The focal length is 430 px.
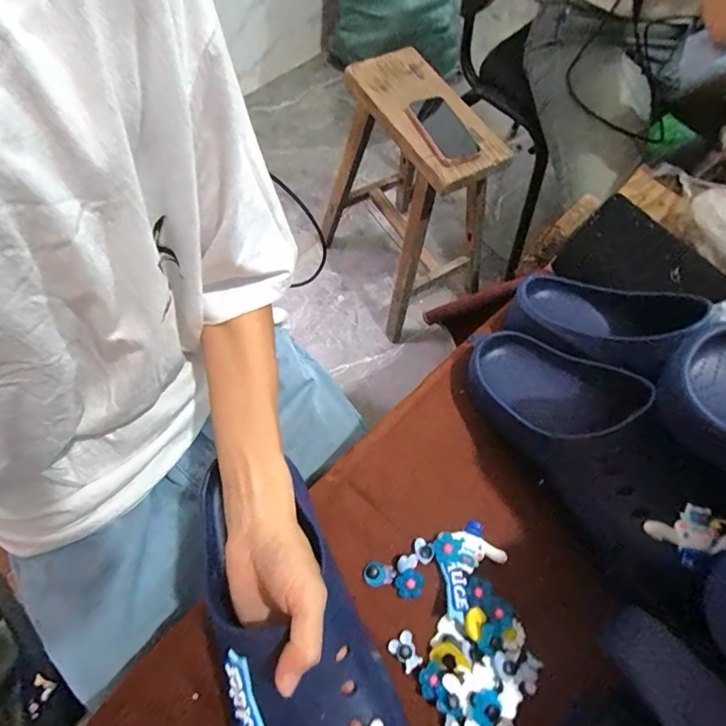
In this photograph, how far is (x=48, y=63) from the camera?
0.175m

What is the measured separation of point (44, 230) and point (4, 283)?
0.102 feet

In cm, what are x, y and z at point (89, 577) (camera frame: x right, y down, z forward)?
(-27.1, 21.2, 42.9)

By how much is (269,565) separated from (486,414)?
0.256m

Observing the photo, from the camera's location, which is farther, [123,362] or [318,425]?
[318,425]

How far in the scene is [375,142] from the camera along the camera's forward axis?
62.68 inches

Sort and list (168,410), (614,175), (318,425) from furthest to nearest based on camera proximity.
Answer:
1. (614,175)
2. (318,425)
3. (168,410)

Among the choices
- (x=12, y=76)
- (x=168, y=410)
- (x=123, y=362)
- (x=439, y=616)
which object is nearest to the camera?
(x=12, y=76)

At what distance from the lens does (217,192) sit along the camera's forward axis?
0.946 ft

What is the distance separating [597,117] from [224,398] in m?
0.883

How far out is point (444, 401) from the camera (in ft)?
1.488

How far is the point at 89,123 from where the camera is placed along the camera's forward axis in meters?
0.193

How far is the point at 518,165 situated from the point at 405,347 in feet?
2.459

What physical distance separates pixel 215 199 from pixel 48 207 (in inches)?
4.40

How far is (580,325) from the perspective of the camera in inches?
16.40

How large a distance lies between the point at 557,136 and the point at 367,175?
2.717ft

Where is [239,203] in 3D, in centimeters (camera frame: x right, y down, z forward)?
(-8.5, -11.1, 30.1)

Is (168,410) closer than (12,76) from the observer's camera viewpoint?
No

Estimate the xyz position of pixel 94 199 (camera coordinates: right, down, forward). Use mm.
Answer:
(-133, -81, 215)

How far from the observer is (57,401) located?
302mm

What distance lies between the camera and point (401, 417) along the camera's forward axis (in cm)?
45.9

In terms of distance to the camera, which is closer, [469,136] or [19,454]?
[19,454]

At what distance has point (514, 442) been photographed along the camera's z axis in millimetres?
421
